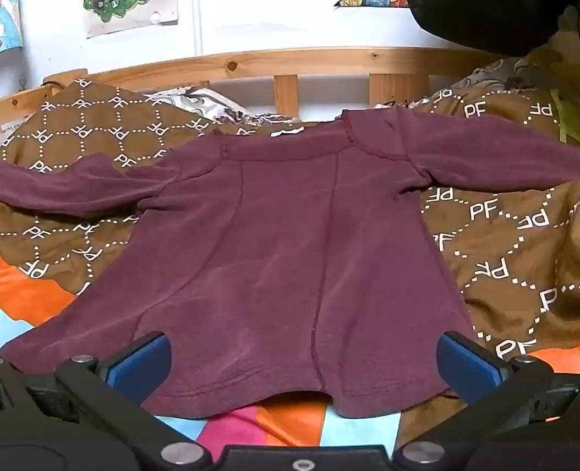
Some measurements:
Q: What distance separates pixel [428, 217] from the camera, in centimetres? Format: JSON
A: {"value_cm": 44.0}
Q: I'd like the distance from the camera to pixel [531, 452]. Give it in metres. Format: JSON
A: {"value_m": 0.049}
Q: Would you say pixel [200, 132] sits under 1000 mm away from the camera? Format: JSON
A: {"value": true}
